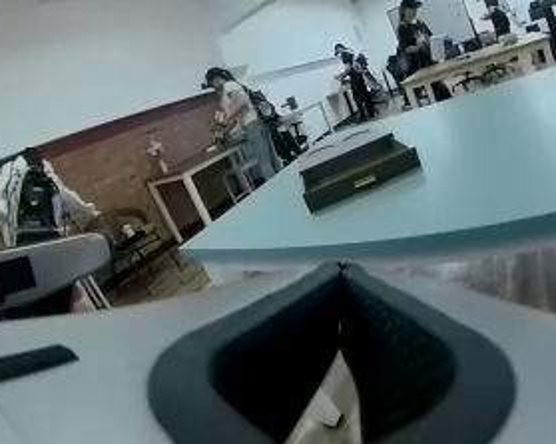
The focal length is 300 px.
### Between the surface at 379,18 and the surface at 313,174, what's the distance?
5.93 m.

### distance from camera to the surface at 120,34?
2.75 m.

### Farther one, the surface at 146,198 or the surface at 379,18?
The surface at 379,18.

